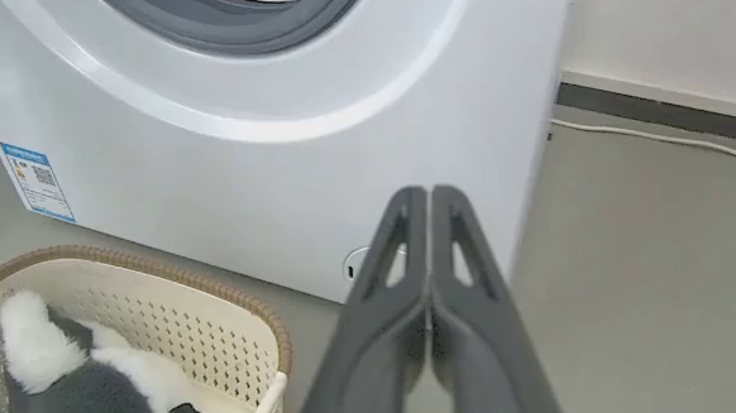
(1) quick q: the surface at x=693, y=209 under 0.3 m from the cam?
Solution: Nope
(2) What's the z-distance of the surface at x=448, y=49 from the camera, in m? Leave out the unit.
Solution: 0.434
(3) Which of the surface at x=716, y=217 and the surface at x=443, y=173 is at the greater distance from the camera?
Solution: surface at x=716, y=217
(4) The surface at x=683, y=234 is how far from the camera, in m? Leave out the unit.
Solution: 0.811
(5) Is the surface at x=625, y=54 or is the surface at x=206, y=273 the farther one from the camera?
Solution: surface at x=625, y=54
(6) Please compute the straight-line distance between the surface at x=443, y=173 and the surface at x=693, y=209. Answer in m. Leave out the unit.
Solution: 0.523
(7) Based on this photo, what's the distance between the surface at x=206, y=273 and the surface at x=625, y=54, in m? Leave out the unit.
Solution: 0.686
